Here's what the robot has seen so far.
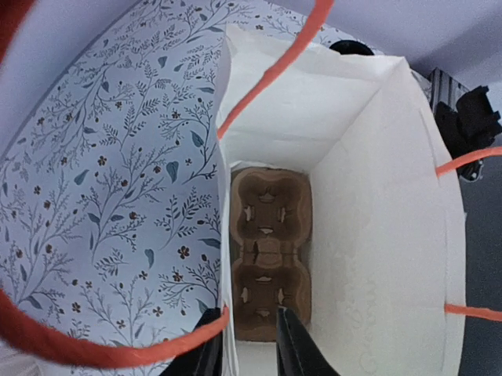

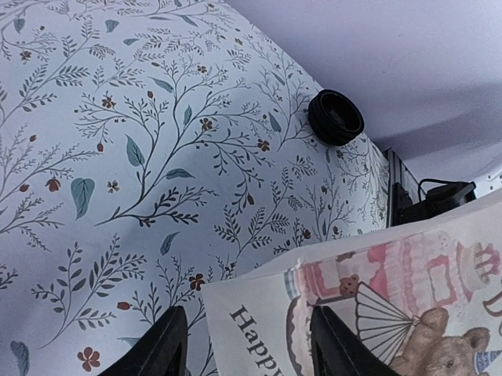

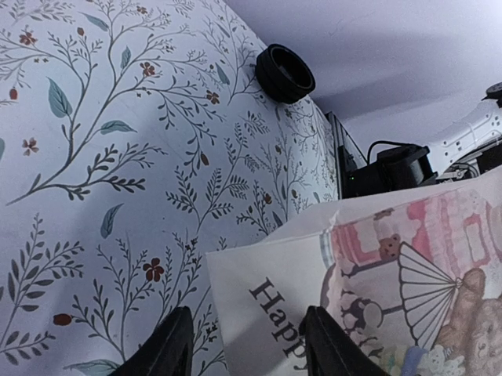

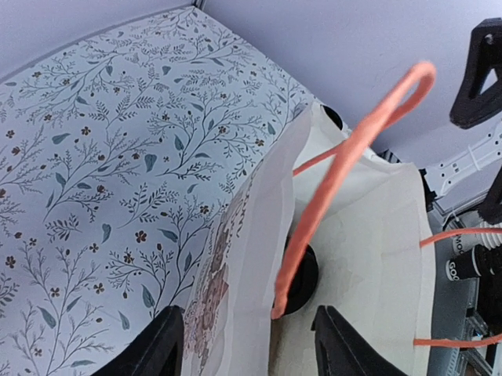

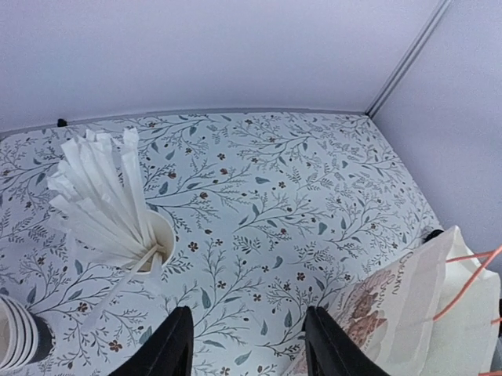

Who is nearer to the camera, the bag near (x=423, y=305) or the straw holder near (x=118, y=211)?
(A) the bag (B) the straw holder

A

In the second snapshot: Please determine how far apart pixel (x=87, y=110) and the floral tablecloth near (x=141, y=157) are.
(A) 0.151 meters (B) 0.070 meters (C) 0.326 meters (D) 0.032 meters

B

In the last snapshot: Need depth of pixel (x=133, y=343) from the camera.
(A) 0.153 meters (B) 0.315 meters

B

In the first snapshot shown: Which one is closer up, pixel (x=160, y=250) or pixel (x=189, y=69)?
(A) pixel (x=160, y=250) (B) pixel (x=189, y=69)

A

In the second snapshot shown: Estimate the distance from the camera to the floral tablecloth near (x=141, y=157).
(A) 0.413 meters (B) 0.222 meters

B

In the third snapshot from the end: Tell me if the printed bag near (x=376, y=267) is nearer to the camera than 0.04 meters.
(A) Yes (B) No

B

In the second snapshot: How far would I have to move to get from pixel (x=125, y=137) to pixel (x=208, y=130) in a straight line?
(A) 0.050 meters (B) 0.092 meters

B

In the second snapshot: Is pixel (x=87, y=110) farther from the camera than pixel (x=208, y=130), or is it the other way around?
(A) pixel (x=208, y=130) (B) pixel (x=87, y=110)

A

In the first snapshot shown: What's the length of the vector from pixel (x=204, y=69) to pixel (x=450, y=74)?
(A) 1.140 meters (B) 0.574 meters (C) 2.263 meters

B

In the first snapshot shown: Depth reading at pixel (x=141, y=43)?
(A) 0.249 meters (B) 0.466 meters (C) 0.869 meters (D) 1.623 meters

B

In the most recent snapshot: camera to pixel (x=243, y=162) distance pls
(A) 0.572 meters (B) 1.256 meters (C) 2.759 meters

A

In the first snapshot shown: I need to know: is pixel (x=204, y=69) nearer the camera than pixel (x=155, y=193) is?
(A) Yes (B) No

B

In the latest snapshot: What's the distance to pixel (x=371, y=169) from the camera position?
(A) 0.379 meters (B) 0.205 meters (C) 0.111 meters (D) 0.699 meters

D

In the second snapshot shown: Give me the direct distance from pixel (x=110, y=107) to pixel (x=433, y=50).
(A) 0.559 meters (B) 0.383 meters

A

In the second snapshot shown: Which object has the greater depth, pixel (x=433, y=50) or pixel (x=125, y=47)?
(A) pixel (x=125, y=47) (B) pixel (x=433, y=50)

B

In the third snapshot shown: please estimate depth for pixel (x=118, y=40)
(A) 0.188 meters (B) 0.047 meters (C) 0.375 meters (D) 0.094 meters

A

